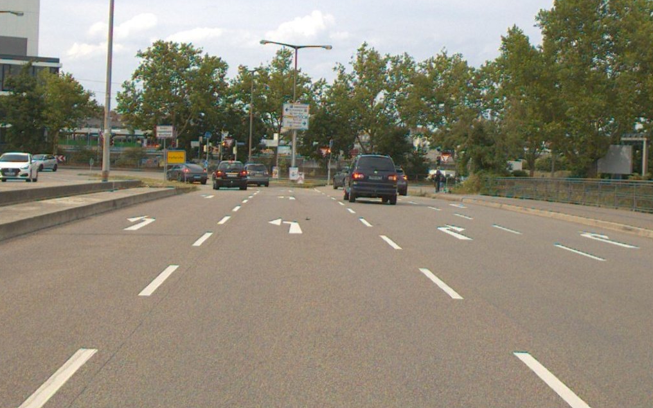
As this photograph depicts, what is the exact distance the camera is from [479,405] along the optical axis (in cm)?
644

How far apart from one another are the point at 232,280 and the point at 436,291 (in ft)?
7.96

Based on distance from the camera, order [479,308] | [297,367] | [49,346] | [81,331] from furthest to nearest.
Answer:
[479,308], [81,331], [49,346], [297,367]

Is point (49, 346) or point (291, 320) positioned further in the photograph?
point (291, 320)

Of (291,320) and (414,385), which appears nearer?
(414,385)

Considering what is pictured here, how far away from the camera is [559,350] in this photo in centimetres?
843

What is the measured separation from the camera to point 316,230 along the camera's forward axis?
67.2ft

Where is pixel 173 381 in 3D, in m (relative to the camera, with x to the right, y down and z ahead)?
(-1.01, 1.11, 6.90)

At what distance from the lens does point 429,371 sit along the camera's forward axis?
738cm

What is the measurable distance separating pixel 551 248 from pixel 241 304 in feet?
30.6

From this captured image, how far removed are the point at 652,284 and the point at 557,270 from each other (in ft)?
5.04

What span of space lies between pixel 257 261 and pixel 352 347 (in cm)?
637

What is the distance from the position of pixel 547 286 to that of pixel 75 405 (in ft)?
25.0

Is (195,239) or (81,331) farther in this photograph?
(195,239)

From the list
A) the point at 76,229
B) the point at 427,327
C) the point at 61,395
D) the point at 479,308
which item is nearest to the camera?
the point at 61,395

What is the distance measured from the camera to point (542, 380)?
7239 millimetres

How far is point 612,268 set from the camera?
1537cm

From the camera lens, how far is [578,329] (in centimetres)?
947

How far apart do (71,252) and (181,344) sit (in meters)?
7.40

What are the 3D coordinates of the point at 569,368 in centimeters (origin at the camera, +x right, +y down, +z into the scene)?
(178, 114, 770)

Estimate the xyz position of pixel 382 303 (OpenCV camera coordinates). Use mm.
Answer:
(559, 949, 10508)

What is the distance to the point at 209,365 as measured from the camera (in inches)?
293

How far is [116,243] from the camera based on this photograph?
54.9ft
